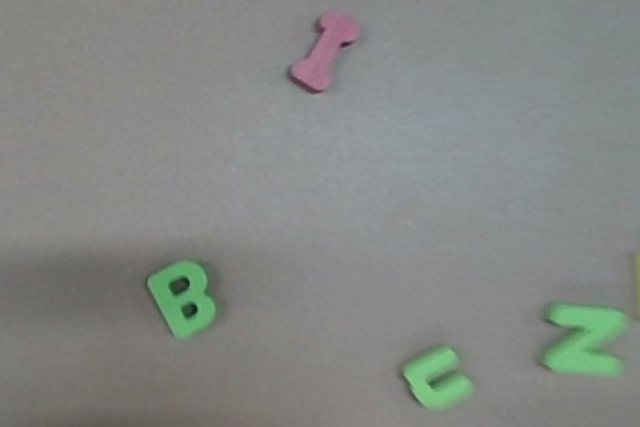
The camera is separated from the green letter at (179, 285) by 31.6 cm.
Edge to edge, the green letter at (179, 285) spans 2.2 cm.
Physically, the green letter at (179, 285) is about 3.2 cm in length.
